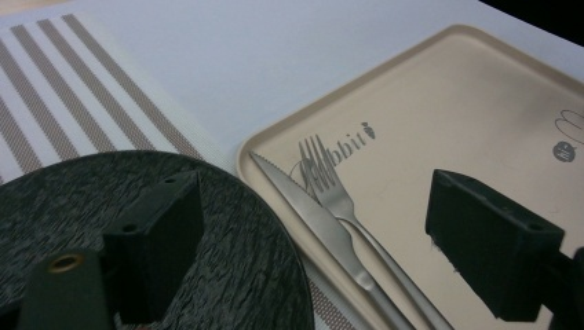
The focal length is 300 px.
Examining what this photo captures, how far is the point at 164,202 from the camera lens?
0.244 feet

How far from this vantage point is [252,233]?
18.0 cm

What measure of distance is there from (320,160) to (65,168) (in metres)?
0.174

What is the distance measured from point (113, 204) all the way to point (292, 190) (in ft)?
0.384

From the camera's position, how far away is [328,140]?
255mm

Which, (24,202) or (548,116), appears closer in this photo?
(24,202)

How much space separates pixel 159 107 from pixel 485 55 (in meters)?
0.389

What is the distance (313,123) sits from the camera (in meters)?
0.265

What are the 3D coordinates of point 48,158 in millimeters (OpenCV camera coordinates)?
(-176, -5, 215)

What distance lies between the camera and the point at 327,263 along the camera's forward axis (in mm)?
192

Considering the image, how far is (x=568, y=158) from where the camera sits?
28.0cm

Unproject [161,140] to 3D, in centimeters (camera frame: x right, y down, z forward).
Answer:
(-10.4, -1.9, 23.7)

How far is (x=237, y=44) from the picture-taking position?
32.5 cm

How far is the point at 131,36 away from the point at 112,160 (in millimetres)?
183

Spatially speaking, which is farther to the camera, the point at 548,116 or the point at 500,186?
the point at 548,116

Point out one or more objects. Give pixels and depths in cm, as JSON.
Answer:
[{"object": "knife", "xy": [310, 212], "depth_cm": 21.1}, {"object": "fork", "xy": [331, 186], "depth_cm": 22.8}, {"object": "beige tray", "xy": [448, 103], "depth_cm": 30.8}]

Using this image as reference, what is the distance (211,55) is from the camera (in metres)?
0.309

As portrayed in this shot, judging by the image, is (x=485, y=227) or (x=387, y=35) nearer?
(x=485, y=227)
